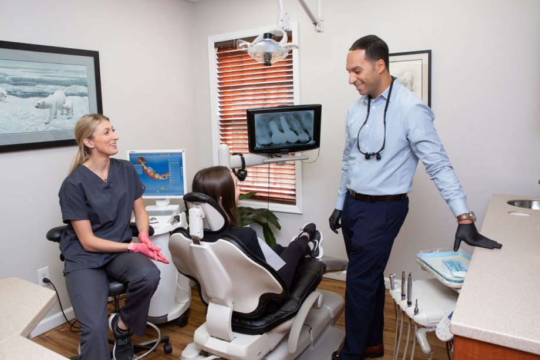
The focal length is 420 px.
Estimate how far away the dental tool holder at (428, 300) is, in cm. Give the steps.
Endpoints: (390, 294), (458, 294)
True size ≈ 26.2 cm
Size in pixels = 458 - 390 = 68 px
Depth = focal length * true size / size in pixels = 420 * 26.2 / 68 = 161.8 cm
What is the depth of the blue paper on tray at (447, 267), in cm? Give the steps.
Endpoints: (416, 259), (471, 259)
True size ≈ 21.9 cm
Size in pixels = 471 - 416 = 55 px
Depth = focal length * true size / size in pixels = 420 * 21.9 / 55 = 167.2 cm
